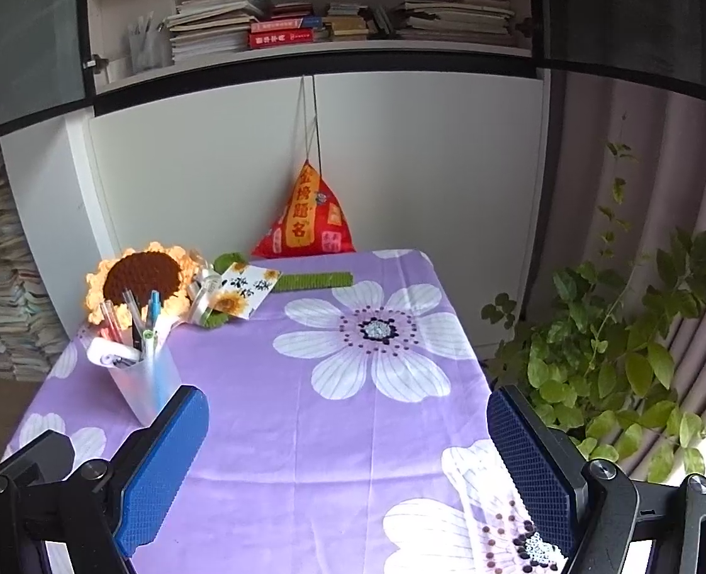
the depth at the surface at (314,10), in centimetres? That's 83.2 centimetres.
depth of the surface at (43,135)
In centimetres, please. Close to 60.4 centimetres.
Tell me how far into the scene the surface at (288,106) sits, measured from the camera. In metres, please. Close to 0.722 metres.
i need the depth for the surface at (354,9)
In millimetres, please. The camera is 772 millimetres from the surface at (354,9).
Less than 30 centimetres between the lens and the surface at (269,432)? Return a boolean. False
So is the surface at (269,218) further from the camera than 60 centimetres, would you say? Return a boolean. True
